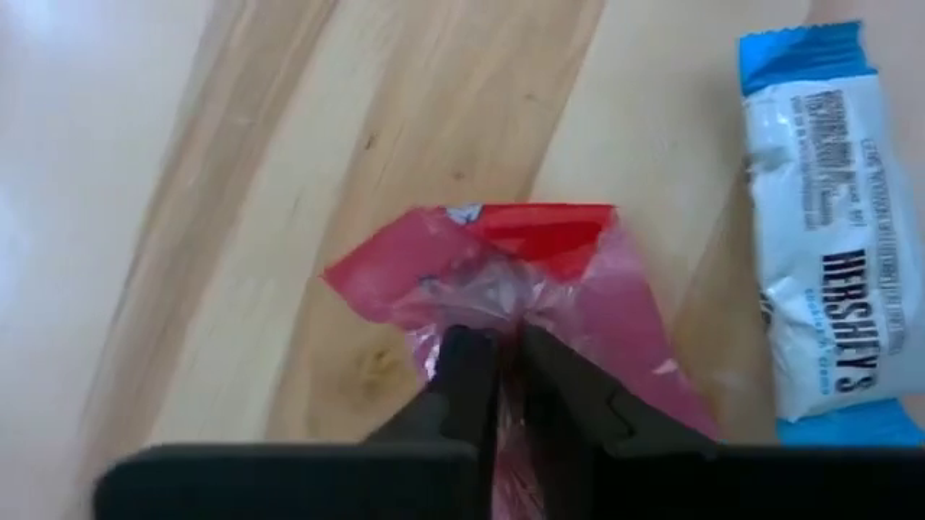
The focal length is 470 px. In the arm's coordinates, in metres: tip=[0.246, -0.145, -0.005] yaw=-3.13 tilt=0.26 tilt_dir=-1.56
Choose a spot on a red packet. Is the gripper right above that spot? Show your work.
Red packet: pixel (505, 275)
Going straight down, the gripper lands at: (508, 341)
Error right in the image: about -0.001 m
Error up in the image: about 0.017 m
Image right, in the arm's axes = (cos(yaw), sin(yaw)) = (cos(-3.13), sin(-3.13)) = (-1.000, -0.012)
Image up, in the arm's axes = (-sin(yaw), cos(yaw)) = (0.012, -1.000)
Move = error right * image right + error up * image up = -0.001 * (-1.000, -0.012) + 0.017 * (0.012, -1.000) = (0.001, -0.017) m
Target = tip + move = (0.246, -0.145) + (0.001, -0.017) = (0.247, -0.162) m
Length of the move = sqrt(0.001^2 + (-0.017)^2) = 0.017 m
Lined up (within 0.02 m)? 0.017 < 0.02, so yes
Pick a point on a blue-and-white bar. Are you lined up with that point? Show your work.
Blue-and-white bar: pixel (824, 260)
Going straight down, the gripper lands at: (508, 341)
Error right in the image: about 0.064 m
Error up in the image: about 0.021 m
Image right, in the arm's axes = (cos(yaw), sin(yaw)) = (cos(-3.13), sin(-3.13)) = (-1.000, -0.012)
Image up, in the arm's axes = (-sin(yaw), cos(yaw)) = (0.012, -1.000)
Move = error right * image right + error up * image up = 0.064 * (-1.000, -0.012) + 0.021 * (0.012, -1.000) = (-0.064, -0.022) m
Target = tip + move = (0.246, -0.145) + (-0.064, -0.022) = (0.182, -0.167) m
Length of the move = sqrt((-0.064)^2 + (-0.022)^2) = 0.068 m
Lined up (within 0.02 m)? 0.068 >= 0.02, so no
